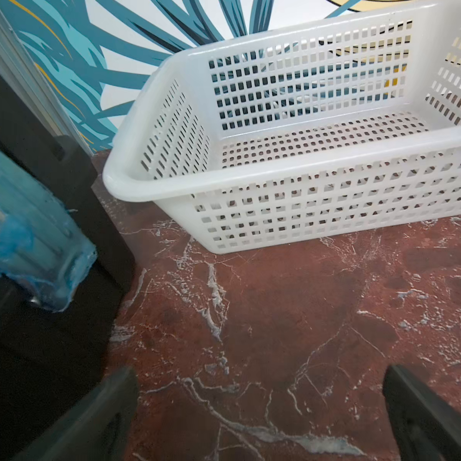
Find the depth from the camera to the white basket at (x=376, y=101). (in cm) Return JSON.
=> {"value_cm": 35.8}
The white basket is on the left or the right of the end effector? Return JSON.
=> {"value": "right"}
